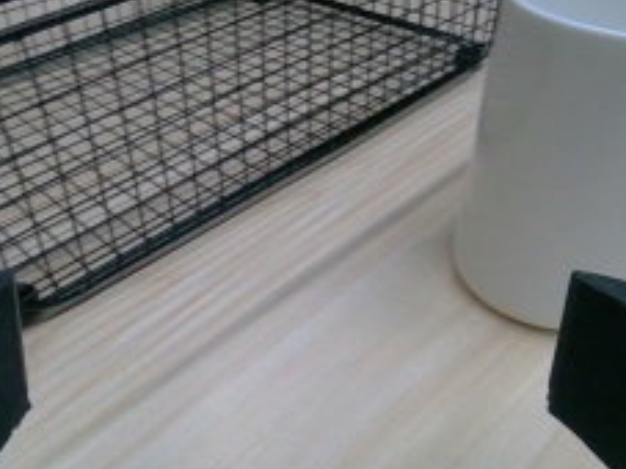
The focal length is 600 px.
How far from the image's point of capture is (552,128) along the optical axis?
170 millimetres

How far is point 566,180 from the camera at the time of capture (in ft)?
0.576

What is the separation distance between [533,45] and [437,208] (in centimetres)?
10.9

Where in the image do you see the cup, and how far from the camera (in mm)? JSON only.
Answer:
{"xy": [619, 133], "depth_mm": 162}

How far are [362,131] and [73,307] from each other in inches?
6.51

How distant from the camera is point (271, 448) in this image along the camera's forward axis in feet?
0.559

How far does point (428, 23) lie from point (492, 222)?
270 mm

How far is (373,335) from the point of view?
207 millimetres

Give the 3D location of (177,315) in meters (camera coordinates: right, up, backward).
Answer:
(-0.049, -0.029, -0.209)

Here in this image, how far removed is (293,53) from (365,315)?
222 mm

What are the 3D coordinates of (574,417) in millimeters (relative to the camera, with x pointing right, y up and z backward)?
(40, -28, -97)

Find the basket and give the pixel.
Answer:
[177,106]

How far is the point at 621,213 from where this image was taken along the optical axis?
6.99 inches

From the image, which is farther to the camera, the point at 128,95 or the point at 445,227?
the point at 128,95

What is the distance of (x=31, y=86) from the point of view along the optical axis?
0.343 m

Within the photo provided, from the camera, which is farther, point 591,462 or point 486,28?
point 486,28

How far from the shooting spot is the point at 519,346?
0.207m

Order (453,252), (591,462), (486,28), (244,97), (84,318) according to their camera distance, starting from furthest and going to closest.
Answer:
(486,28)
(244,97)
(453,252)
(84,318)
(591,462)

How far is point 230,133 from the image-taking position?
30.1 centimetres
